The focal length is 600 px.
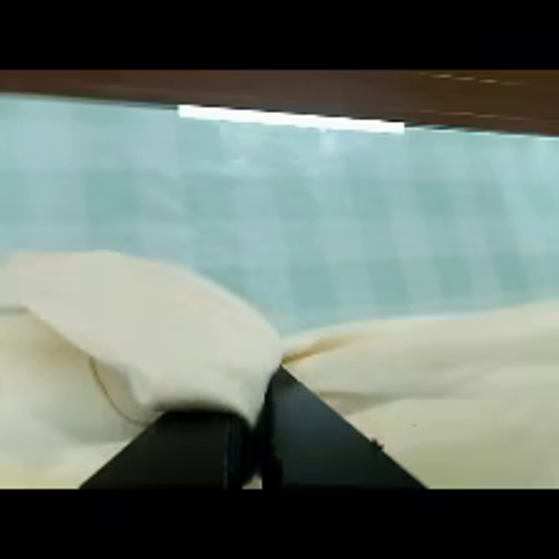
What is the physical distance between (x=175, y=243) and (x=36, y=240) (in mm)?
92

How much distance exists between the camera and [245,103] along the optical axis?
476mm

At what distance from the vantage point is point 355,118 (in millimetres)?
516

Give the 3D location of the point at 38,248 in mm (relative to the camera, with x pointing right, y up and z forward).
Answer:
(-141, 26, 382)

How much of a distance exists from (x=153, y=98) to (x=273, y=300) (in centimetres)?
17.4

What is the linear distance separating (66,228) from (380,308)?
24.1 centimetres

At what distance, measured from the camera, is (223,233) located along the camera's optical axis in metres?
0.435

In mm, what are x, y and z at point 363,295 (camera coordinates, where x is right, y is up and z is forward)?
(80, -5, 468)

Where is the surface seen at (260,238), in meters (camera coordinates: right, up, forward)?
(0.000, 0.038, 0.446)

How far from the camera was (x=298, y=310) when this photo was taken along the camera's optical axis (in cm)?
44.2

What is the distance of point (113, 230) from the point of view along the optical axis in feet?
1.326

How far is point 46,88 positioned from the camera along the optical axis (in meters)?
0.411

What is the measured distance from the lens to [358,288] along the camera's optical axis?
0.468 metres

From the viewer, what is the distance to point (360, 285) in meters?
0.470

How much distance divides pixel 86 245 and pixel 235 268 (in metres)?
0.105

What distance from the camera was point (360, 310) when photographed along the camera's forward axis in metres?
0.464
